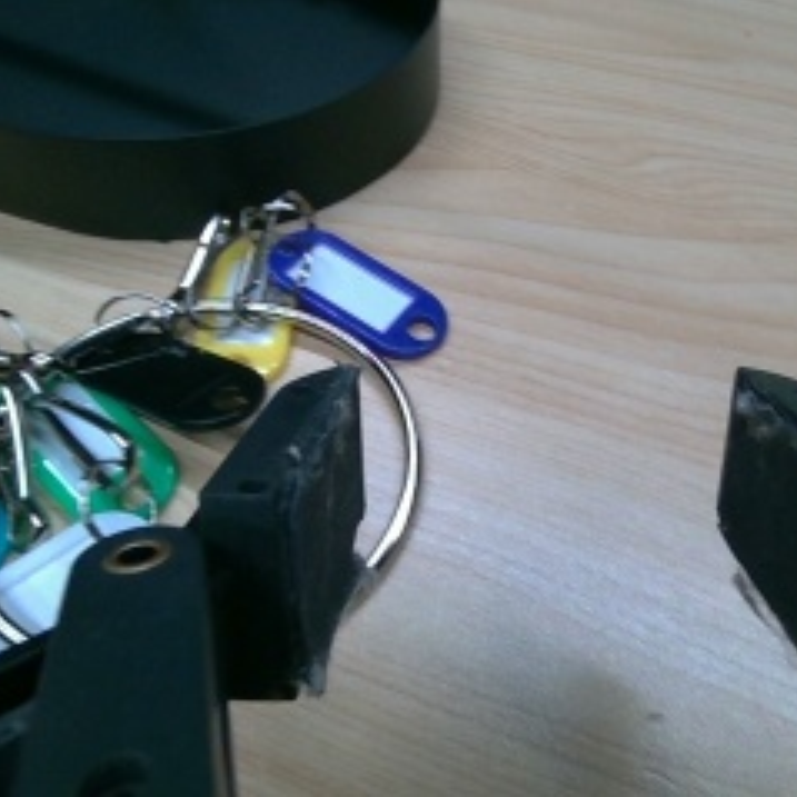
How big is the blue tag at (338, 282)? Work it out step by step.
Physical size ~ 4.8 cm
Edge pixels: (275, 244), (440, 344)
Size in the image = sqrt((440 - 275)**2 + (344 - 244)**2) = 193 px
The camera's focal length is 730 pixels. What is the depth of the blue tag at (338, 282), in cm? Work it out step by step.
Depth = focal length * physical size / size in the image = 730 * 4.8 / 193 = 18.2 cm
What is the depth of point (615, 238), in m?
0.199
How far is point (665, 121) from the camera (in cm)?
23.4
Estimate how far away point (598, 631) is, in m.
0.132
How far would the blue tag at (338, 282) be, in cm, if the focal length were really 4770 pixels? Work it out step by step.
Depth = focal length * physical size / size in the image = 4770 * 4.8 / 193 = 118.6 cm
